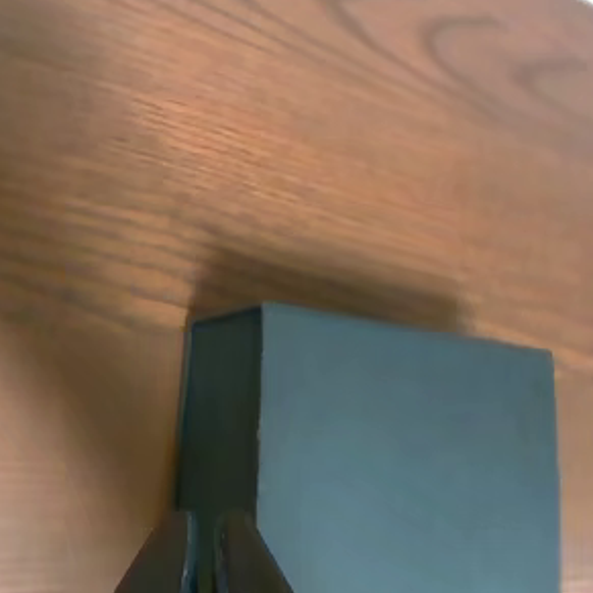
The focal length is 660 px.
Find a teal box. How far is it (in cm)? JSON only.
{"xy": [369, 433], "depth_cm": 32.0}
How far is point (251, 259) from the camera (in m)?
0.403
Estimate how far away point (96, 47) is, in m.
0.376
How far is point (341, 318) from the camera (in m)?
0.323
